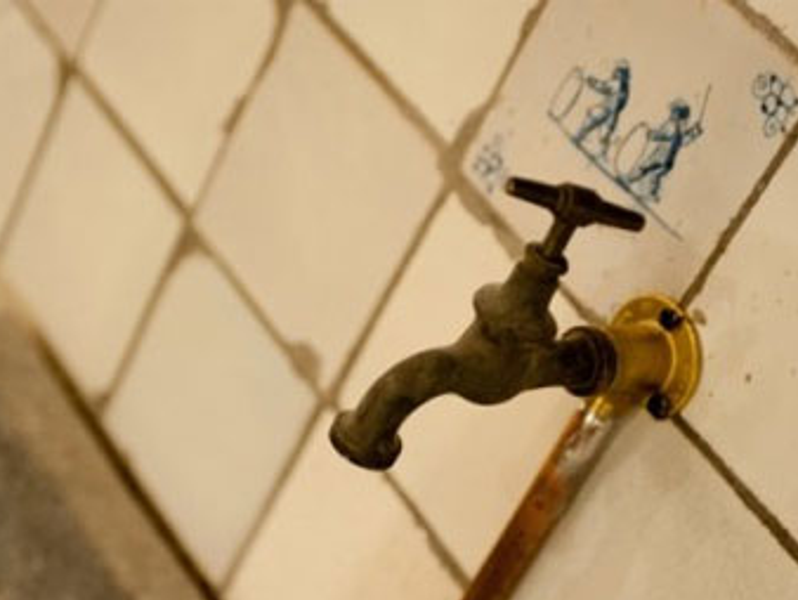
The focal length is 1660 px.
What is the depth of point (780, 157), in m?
0.724
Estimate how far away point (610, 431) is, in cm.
78.9
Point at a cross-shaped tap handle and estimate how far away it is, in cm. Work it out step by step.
Position in the image: (572, 211)
Edge pixels: (504, 187), (643, 227)
Size in pixels = √((643 - 504)² + (227 - 187)²) = 145 px
Real size ≈ 6.1 cm
Distance = focal length · real size / size in pixels = 1660 · 6.1 / 145 = 69.8 cm
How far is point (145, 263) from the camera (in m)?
1.037
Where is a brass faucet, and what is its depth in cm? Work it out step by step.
Position in the image: (537, 343)
Edge pixels: (329, 433), (669, 301)
Size in pixels = √((669 - 329)² + (433 - 301)²) = 365 px
Real size ≈ 15.7 cm
Distance = focal length · real size / size in pixels = 1660 · 15.7 / 365 = 71.4 cm
